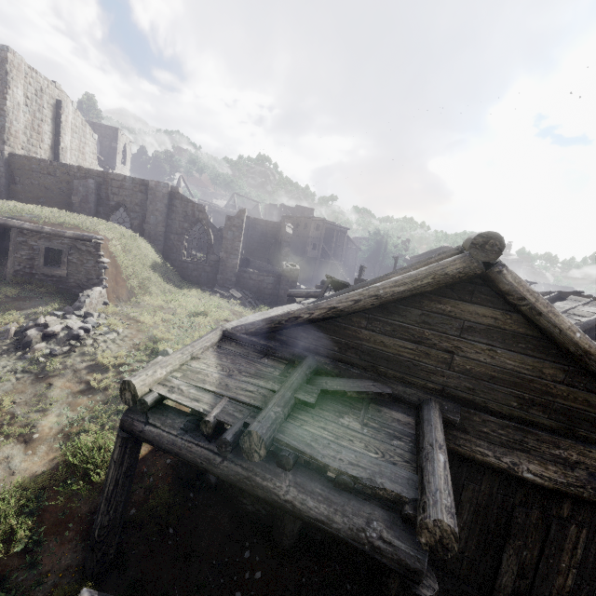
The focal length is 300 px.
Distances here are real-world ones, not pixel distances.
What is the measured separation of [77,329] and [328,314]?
9.99m

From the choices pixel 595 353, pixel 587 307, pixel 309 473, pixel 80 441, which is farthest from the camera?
pixel 587 307

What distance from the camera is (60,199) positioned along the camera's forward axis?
2006 cm

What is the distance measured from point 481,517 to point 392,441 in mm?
2389

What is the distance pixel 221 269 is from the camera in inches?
874

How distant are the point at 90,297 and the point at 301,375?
11.2 metres

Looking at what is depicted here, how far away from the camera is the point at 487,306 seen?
4.67 meters

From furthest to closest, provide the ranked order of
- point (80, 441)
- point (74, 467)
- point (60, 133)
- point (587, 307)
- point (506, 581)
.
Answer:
point (60, 133) > point (587, 307) > point (80, 441) > point (74, 467) > point (506, 581)

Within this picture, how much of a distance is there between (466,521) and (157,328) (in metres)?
12.5

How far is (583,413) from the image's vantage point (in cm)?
445

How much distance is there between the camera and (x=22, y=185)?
64.3 feet

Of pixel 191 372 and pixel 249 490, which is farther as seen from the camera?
pixel 191 372

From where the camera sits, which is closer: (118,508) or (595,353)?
(595,353)

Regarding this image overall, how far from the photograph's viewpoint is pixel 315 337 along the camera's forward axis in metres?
5.92

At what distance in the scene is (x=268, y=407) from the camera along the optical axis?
4.38 metres

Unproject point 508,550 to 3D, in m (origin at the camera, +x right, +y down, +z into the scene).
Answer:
(3.36, 4.03, 4.75)

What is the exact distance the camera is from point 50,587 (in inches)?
192

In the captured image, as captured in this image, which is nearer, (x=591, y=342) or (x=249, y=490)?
(x=249, y=490)

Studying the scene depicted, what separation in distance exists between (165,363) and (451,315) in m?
4.90

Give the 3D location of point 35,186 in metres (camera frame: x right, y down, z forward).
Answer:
(-17.35, -7.36, 19.72)

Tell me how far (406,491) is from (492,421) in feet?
7.72

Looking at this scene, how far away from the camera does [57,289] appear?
524 inches

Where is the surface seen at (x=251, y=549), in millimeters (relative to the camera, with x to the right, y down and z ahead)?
(-912, 4983, 5895)
